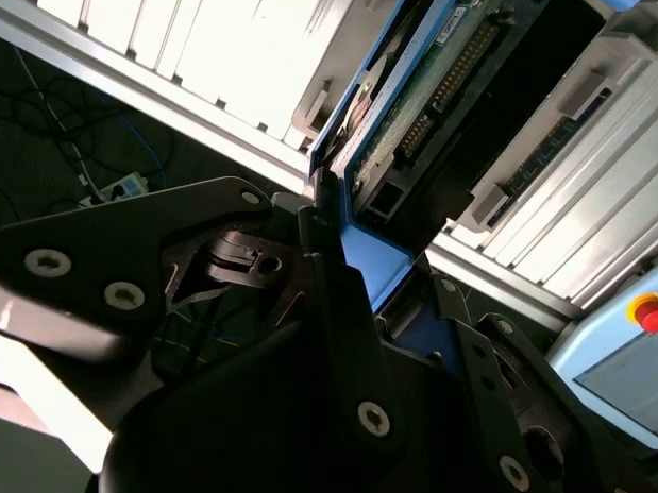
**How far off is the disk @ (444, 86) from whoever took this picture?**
0.118 meters

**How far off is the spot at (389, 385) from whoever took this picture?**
0.074 meters

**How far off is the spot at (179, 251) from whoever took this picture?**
0.089 meters

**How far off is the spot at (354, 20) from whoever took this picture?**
0.317 meters

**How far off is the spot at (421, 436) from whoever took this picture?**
0.076 meters

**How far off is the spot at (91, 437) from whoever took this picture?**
0.063 meters

